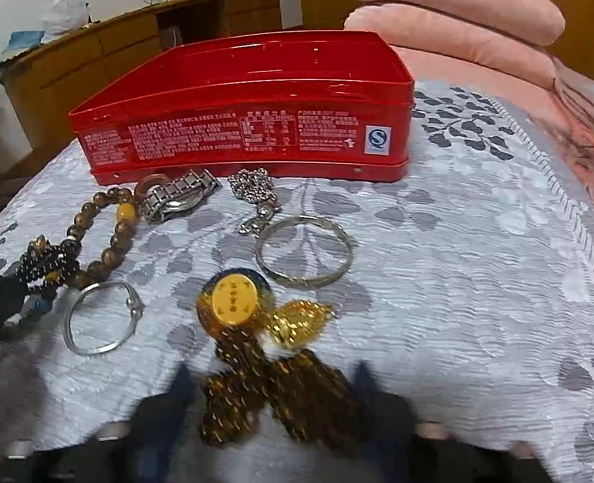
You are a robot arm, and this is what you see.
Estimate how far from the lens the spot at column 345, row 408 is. 4 inches or so.
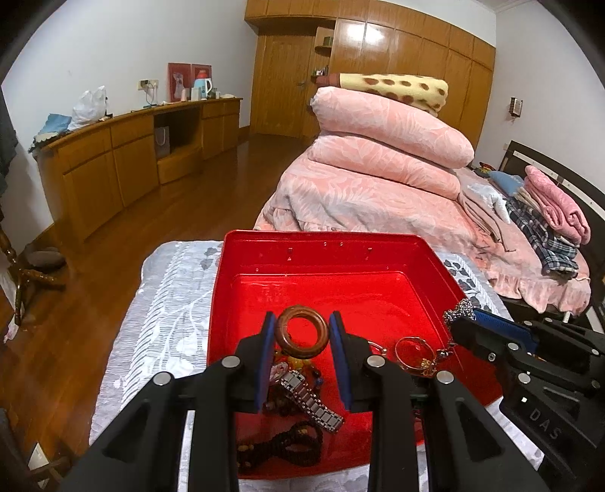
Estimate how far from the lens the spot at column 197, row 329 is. 8 inches or so.
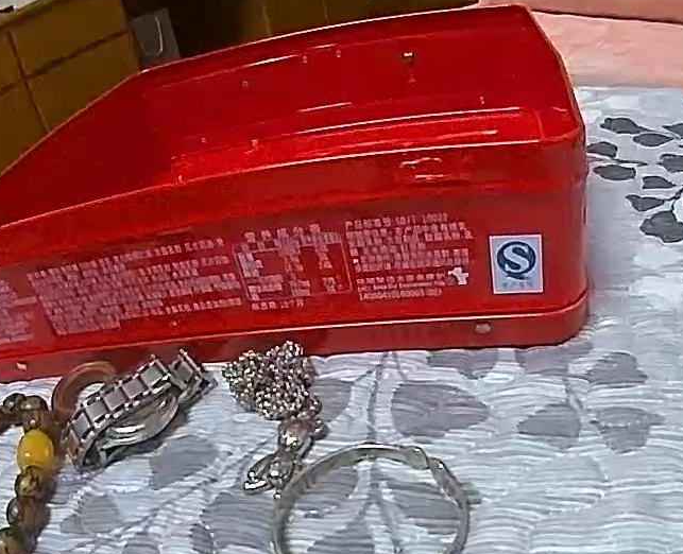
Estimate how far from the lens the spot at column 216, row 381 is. 8 inches or so.
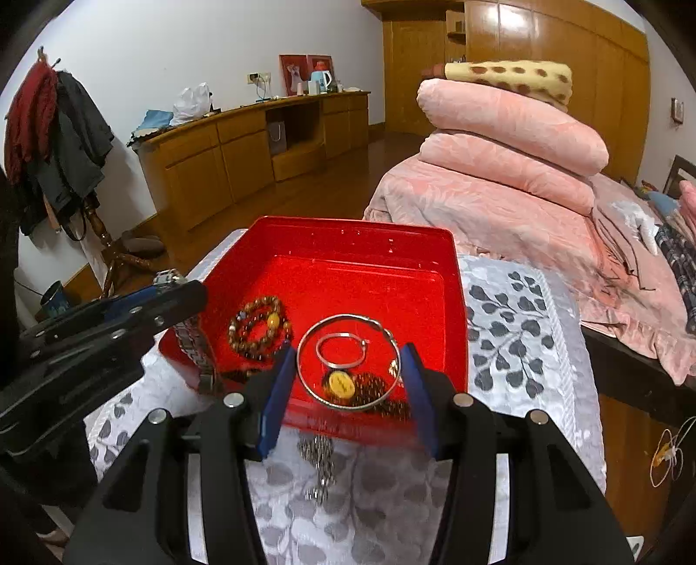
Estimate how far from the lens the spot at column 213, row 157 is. 51 inches or so.
